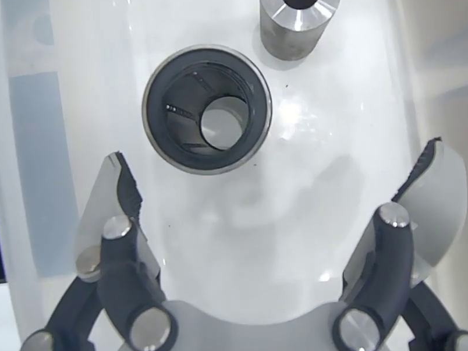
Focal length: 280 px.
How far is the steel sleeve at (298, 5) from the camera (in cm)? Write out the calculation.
Physical size ≈ 3.7 cm
Edge pixels: (259, 5), (338, 5)
Size in pixels = 338 - 259 = 79 px
Distance from the camera = focal length * physical size / size in pixels = 280 * 3.7 / 79 = 13.1 cm
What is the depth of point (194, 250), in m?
0.177
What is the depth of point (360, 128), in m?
0.178
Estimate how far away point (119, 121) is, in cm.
17.5
